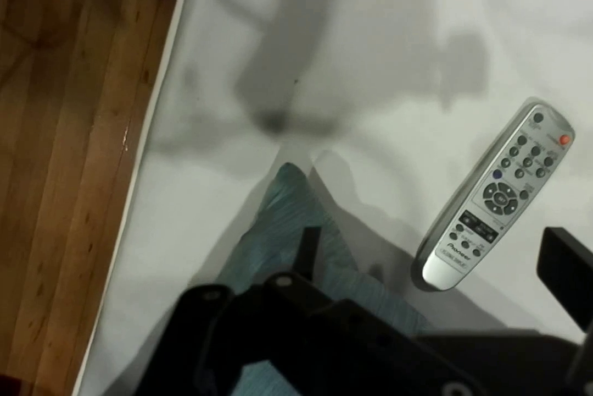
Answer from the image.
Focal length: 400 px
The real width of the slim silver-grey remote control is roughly 5 cm.
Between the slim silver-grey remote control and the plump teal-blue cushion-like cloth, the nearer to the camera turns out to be the plump teal-blue cushion-like cloth.
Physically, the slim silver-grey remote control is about 16 cm in length.
